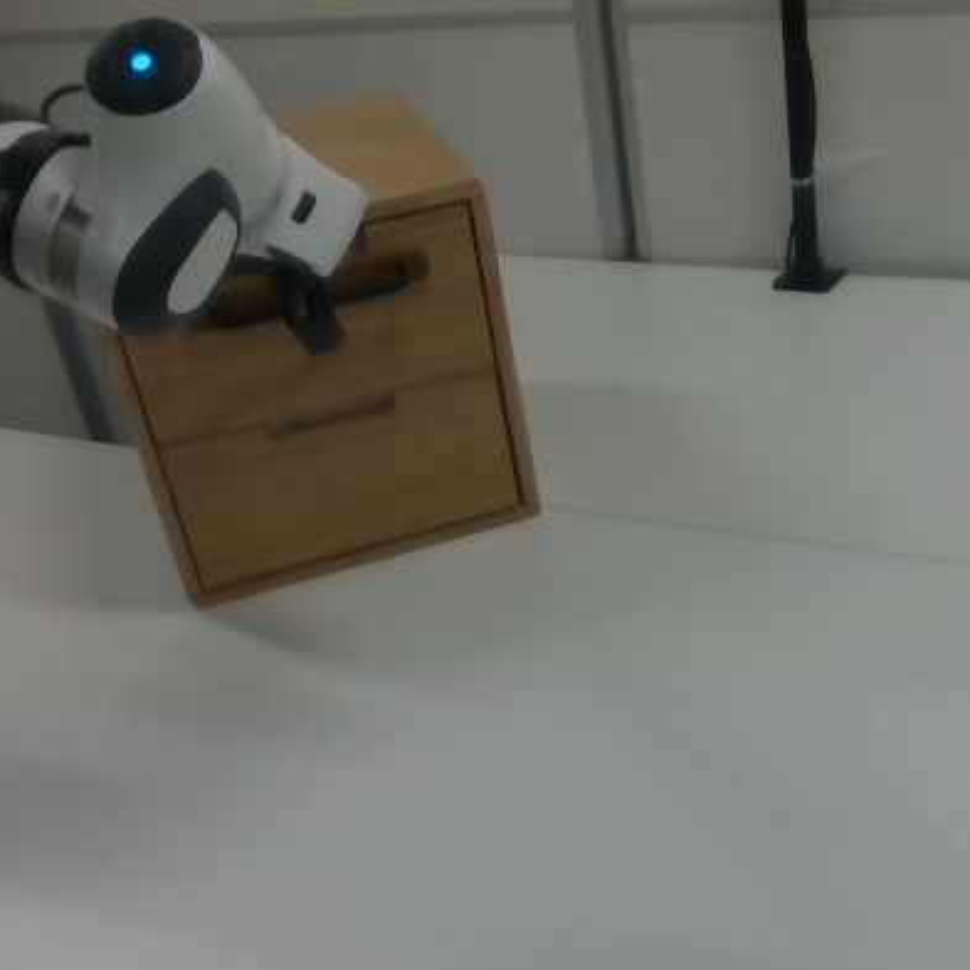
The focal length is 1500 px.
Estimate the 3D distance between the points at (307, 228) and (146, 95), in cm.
16.0
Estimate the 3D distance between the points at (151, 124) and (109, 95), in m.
0.03
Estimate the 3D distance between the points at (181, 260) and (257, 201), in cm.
10.0
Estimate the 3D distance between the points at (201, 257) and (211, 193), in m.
0.04
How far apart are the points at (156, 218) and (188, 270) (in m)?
0.04
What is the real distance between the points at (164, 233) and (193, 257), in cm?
2.5
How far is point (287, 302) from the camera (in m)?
1.14
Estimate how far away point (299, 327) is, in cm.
111.3
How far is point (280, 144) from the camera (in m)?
0.99
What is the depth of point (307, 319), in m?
1.11
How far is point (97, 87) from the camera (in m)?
0.87
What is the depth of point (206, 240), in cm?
91.7
